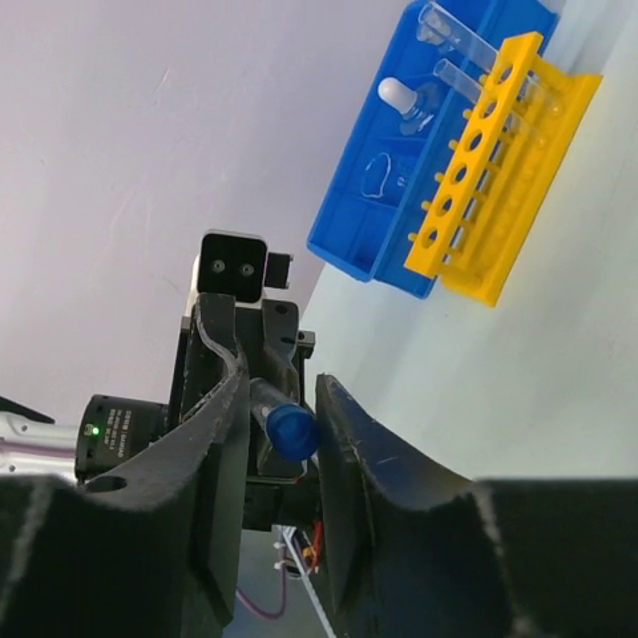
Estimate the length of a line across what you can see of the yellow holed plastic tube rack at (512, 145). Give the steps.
Actual size ≈ 10.2 cm
Opposite edges: (454, 142), (548, 186)
Size in pixels = √((548 - 454)² + (186 - 142)²) = 104 px
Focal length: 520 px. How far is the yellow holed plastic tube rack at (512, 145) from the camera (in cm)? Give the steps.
Distance = focal length · actual size / size in pixels = 520 · 10.2 / 104 = 51.0 cm
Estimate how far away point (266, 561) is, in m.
0.78
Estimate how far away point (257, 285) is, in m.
0.34
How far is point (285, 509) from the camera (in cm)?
64.1
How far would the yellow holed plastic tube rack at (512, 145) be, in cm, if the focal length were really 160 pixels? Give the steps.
Distance = focal length · actual size / size in pixels = 160 · 10.2 / 104 = 15.7 cm
